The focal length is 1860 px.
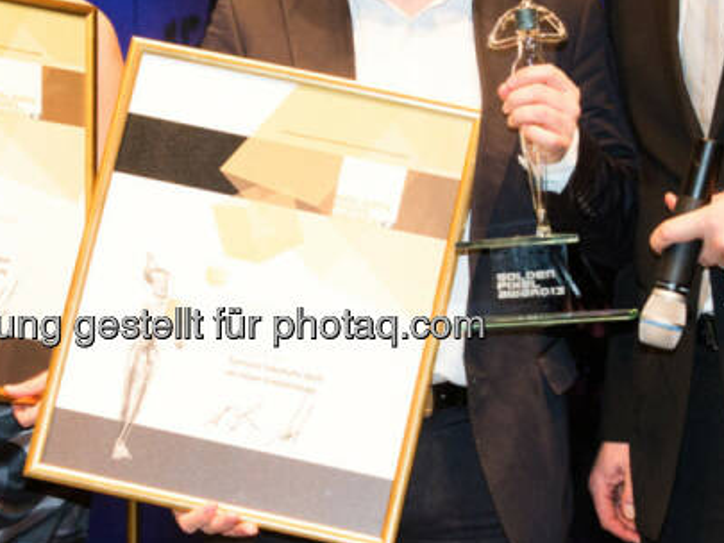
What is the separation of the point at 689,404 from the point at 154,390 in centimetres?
67

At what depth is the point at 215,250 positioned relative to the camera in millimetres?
2288

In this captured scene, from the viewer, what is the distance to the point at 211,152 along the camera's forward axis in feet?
7.46

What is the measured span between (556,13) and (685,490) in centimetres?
64

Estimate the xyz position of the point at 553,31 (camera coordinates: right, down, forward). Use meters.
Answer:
(0.23, -0.30, 2.32)

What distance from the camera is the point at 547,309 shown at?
2300 mm

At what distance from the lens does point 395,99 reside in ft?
7.42

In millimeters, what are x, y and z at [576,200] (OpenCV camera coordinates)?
(262, -88, 2327)

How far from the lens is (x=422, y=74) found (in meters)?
2.49

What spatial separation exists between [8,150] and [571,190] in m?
0.78

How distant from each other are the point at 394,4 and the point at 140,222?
495 millimetres

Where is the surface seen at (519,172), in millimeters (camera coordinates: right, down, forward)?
(202, -129, 2443)

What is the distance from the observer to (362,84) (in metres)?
2.27

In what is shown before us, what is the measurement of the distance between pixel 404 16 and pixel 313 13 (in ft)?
0.40

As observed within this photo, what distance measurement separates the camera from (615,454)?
256 centimetres

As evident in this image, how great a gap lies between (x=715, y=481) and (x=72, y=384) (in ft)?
2.64

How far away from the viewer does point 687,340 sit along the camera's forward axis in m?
2.36

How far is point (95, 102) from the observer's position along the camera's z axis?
263cm
